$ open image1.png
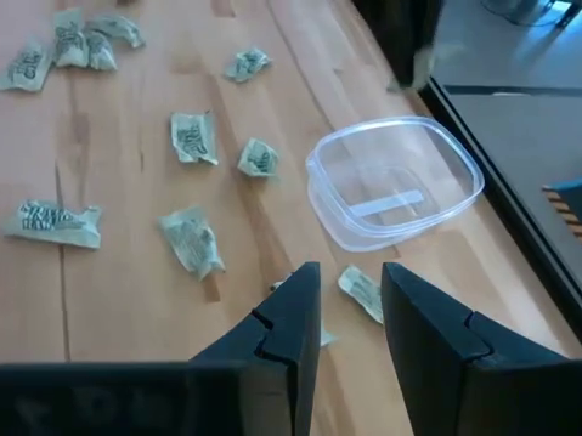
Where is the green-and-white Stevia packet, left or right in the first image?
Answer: left
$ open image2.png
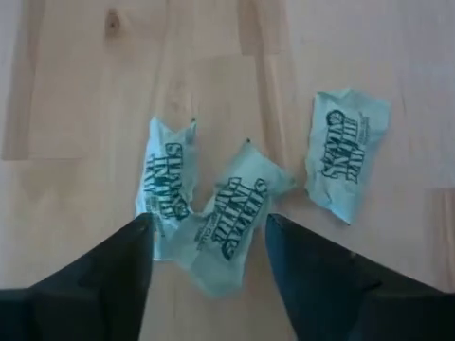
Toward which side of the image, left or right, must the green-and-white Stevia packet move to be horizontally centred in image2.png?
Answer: left
